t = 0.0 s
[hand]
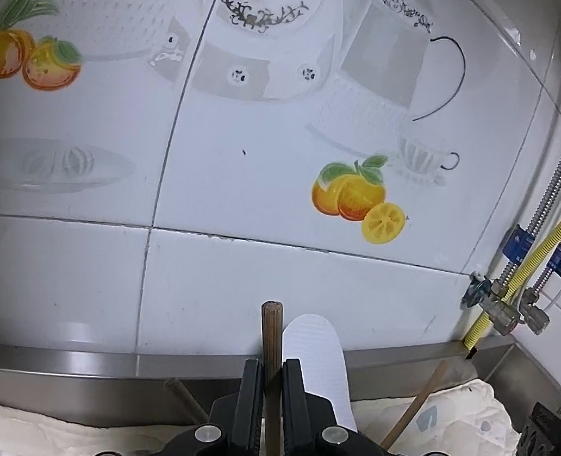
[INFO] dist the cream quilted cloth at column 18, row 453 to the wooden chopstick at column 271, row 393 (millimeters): 265
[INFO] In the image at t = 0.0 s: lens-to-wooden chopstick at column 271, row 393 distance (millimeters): 112
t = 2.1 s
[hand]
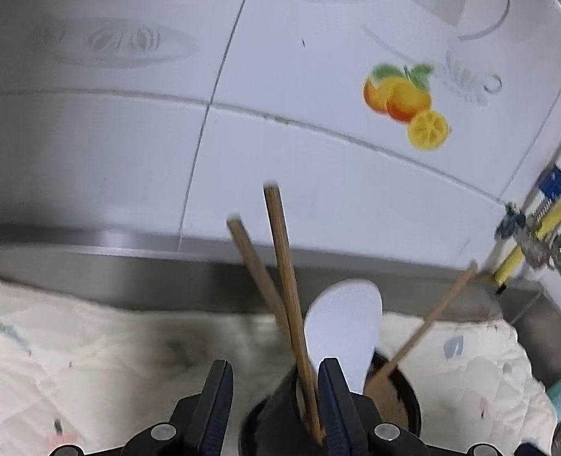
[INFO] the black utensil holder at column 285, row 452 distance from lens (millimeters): 179
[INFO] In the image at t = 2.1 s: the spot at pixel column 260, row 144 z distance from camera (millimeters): 234
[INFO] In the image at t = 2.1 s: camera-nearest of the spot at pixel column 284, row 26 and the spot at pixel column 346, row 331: spot at pixel column 284, row 26
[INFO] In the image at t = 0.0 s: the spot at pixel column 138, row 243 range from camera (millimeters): 198
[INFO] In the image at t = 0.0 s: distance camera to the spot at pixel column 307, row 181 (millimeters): 224
